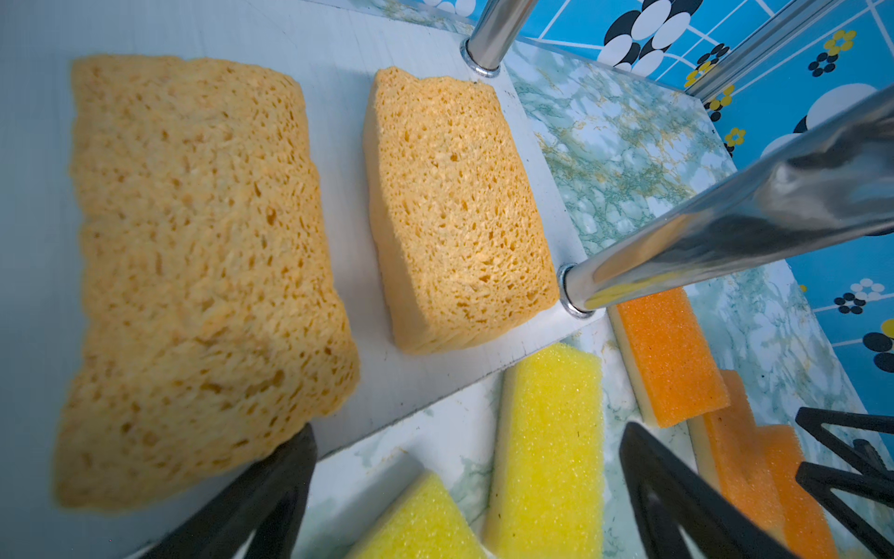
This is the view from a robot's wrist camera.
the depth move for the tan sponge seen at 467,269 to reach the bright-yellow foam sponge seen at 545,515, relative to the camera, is farther
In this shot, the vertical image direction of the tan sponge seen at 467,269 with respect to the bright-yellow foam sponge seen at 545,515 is up.
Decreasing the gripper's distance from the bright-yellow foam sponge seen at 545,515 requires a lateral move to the right.
